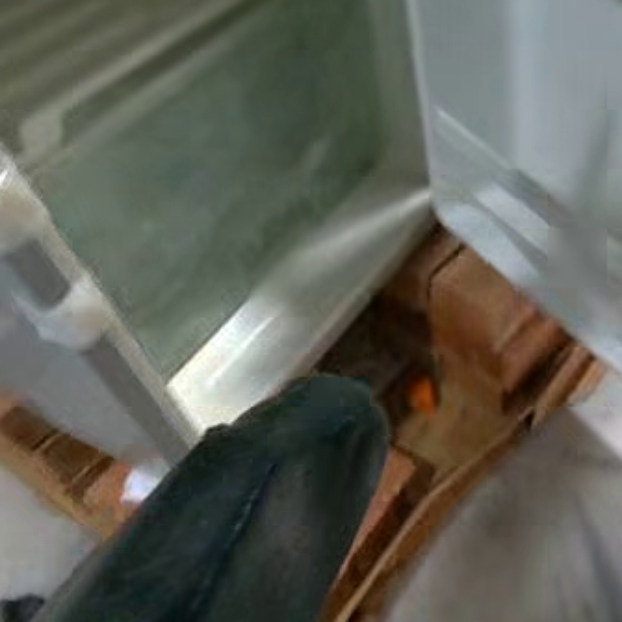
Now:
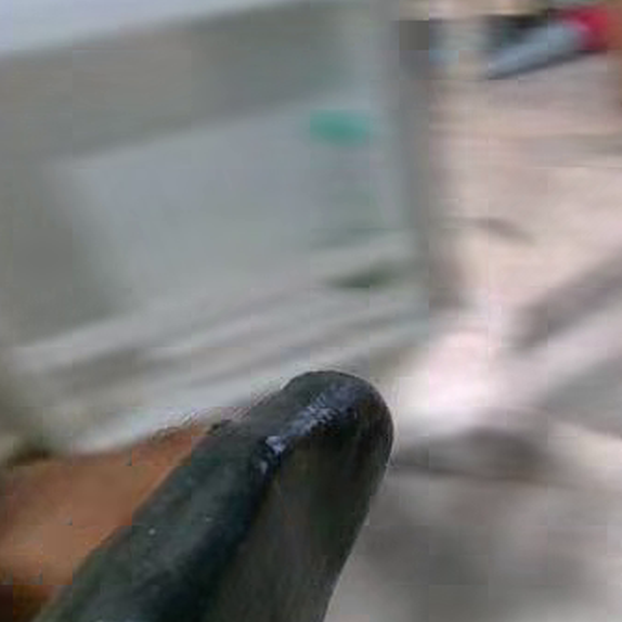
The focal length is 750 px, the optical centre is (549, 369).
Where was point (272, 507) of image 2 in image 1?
on the gripper
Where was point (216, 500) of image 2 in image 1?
on the gripper
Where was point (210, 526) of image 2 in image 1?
on the gripper
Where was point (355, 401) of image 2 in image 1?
on the gripper
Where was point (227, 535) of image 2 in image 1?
on the gripper
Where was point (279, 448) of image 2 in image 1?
on the gripper
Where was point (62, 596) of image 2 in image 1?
on the gripper
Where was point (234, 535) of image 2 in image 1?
on the gripper
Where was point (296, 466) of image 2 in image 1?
on the gripper
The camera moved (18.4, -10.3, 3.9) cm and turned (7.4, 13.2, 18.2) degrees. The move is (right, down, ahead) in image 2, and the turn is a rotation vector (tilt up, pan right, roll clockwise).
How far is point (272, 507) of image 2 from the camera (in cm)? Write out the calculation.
In image 1: it moves with the camera, so can't triangulate
Depth by eye ≈ 7.0 cm
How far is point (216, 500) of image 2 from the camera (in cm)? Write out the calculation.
In image 1: it moves with the camera, so can't triangulate
Depth by eye ≈ 6.5 cm
